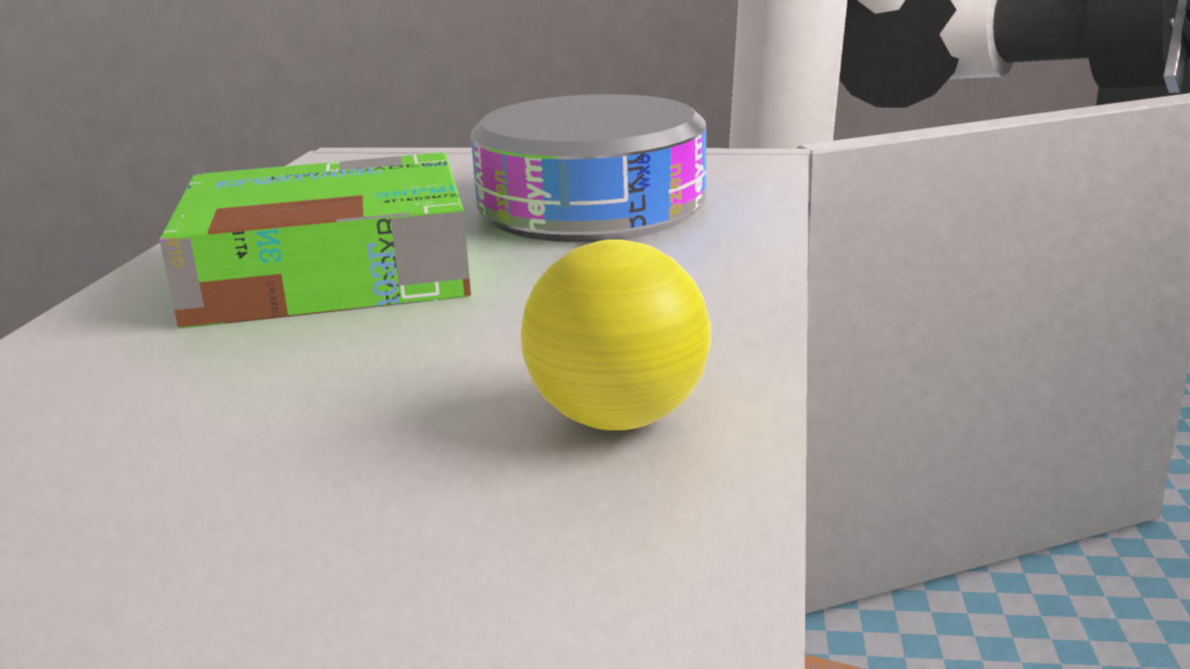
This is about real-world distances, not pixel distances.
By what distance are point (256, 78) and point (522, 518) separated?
2.468 meters

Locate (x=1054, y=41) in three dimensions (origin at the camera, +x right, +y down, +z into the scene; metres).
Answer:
(0.271, -0.173, 0.651)

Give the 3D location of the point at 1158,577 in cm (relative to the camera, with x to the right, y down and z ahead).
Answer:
(30.5, 13.1, 59.6)

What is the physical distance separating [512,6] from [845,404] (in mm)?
2259

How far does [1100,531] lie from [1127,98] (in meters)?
0.859

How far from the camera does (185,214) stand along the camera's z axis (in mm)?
328

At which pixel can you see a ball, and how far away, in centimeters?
(615, 334), 22.8 centimeters

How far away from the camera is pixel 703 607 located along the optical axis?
192 millimetres

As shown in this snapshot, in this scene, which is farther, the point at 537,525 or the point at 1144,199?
the point at 1144,199

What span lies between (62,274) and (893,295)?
94.85 inches

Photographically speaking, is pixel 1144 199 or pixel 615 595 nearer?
pixel 615 595

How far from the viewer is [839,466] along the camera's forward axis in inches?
21.47

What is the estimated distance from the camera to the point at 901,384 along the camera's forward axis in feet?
1.769

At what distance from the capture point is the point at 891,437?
1.803ft

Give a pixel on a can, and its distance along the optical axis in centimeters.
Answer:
[589, 166], 36.2 centimeters

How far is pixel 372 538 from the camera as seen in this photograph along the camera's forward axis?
0.216 metres

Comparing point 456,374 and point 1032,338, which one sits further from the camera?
point 1032,338

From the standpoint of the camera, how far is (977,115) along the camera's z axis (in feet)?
10.356

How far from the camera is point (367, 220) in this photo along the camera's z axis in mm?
318
